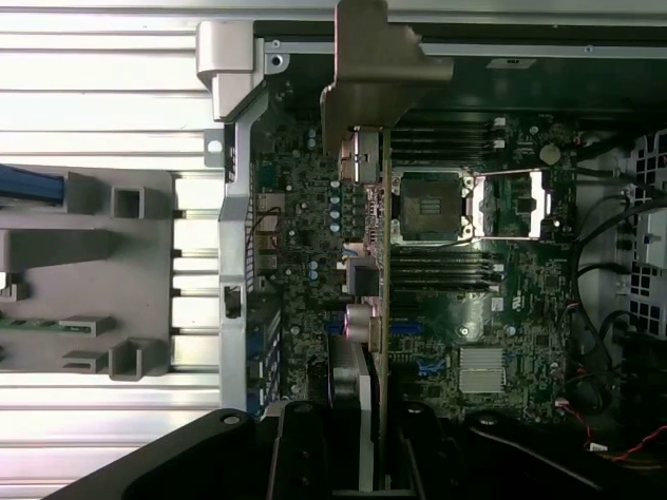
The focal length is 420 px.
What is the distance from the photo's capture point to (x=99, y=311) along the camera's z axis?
16.33 inches

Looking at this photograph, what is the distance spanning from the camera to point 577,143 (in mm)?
389

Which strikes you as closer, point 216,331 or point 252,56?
point 252,56

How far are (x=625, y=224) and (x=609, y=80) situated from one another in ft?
0.55

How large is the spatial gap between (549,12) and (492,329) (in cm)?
31.3

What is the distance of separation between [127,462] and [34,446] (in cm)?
46.7

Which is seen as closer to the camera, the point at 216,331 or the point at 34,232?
the point at 34,232

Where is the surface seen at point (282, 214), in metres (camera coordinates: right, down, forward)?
(-0.046, -0.032, 0.373)

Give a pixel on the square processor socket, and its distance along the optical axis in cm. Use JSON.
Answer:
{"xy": [430, 204], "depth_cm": 39.8}

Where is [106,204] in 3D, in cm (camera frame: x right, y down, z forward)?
(-22.6, -4.6, 41.0)

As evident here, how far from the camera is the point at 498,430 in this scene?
0.10m

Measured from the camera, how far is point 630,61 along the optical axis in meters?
0.26

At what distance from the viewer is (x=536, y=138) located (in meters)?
0.40

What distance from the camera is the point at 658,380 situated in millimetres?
337

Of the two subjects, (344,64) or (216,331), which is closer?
(344,64)

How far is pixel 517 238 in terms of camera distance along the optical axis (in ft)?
1.27

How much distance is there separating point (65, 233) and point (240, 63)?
217 mm

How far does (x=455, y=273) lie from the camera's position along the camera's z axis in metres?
0.40
